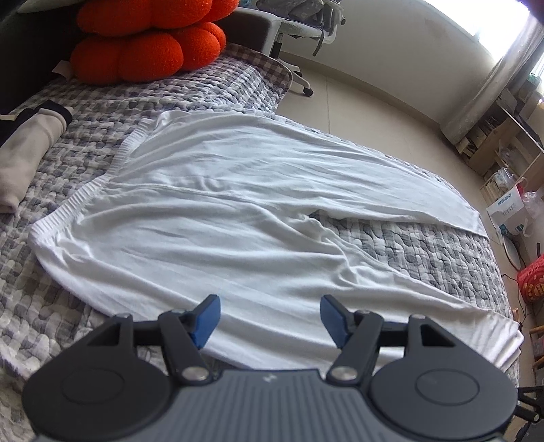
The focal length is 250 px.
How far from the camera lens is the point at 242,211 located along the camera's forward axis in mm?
236

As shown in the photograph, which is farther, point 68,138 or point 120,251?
point 68,138

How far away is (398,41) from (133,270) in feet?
7.710

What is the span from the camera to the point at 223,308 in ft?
0.609

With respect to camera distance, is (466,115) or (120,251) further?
(466,115)

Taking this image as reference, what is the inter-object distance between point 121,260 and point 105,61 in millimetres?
417

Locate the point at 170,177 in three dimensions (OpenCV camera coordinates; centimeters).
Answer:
(-10.2, -6.4, 24.4)

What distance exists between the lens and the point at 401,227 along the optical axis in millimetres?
307

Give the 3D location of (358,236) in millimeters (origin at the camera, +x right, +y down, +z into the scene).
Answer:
(100, -4, 275)

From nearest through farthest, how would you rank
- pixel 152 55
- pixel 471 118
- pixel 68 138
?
1. pixel 68 138
2. pixel 152 55
3. pixel 471 118

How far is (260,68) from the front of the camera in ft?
1.912

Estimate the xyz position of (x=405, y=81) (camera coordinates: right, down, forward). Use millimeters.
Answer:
(1184, -1372, 1660)

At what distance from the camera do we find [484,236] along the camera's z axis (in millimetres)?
384

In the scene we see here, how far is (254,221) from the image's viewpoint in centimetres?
23.6

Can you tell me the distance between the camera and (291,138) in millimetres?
335

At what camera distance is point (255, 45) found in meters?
0.548

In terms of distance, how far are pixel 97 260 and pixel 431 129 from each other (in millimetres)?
2614

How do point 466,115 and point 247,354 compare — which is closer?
point 247,354

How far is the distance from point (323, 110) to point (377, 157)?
1.177 meters

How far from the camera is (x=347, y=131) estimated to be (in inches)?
50.36

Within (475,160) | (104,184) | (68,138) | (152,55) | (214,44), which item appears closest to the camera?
(104,184)

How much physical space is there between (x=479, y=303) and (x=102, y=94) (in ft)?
2.376

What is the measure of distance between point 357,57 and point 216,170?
2.132m
